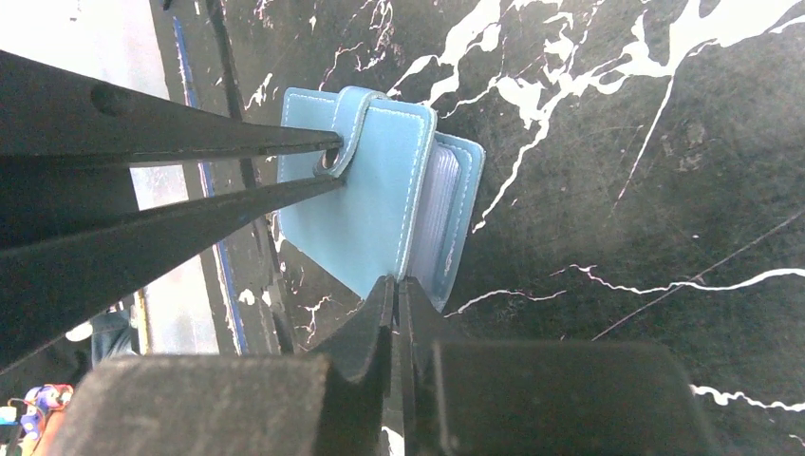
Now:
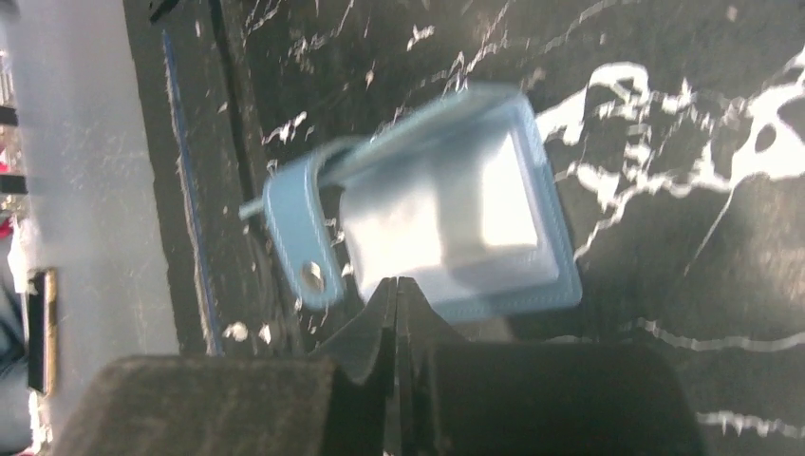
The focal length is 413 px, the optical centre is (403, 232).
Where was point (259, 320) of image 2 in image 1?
[261, 287]
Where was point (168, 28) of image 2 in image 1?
[177, 11]
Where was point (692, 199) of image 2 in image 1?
[624, 95]
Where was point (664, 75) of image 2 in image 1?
out of view
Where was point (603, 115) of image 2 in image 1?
[520, 5]
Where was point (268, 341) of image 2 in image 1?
[269, 305]
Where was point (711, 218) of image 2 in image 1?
[648, 117]
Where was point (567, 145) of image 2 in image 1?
[485, 52]
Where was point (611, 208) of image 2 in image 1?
[535, 124]
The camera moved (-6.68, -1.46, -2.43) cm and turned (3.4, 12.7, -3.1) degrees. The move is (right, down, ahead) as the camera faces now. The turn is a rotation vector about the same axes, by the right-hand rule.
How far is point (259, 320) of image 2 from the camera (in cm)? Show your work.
Match in image 1: (261, 287)
Lens distortion: small
Without the rotation = (261, 287) rotated by (-3.4, -12.7, 3.1) degrees = (142, 308)
Parallax in x = 142 - 259 = -117 px
Pixels from centre = 142 - 403 = -261 px
Depth = (focal length * move right - pixels from centre * move ahead) / parallax = (413 * (-6.68) - (-261) * (-2.43)) / (-117) = (-2758.84 - 634.23) / (-117) = -3393.07 / (-117) = 29.0 cm
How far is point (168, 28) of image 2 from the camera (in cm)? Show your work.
Match in image 1: (177, 11)
Lens distortion: small
Without the rotation = (177, 11) rotated by (-3.4, -12.7, 3.1) degrees = (64, -7)
Parallax in x = 64 - 168 = -104 px
Pixels from centre = 64 - 403 = -339 px
Depth = (focal length * move right - pixels from centre * move ahead) / parallax = (413 * (-6.68) - (-339) * (-2.43)) / (-104) = (-2758.84 - 823.77) / (-104) = -3582.61 / (-104) = 34.4 cm
